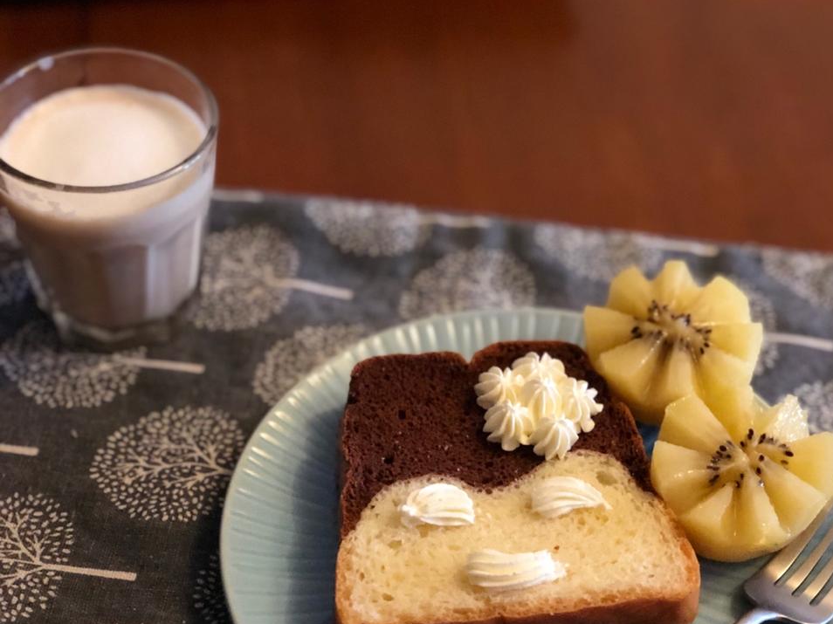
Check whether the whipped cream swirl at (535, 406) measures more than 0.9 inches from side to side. Yep.
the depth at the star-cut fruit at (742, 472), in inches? 16.8 inches.
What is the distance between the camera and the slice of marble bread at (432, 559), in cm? 42.1 centimeters.
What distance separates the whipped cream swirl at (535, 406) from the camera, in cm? 44.8 centimeters.
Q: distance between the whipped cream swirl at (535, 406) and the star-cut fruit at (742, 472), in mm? 66 millimeters.
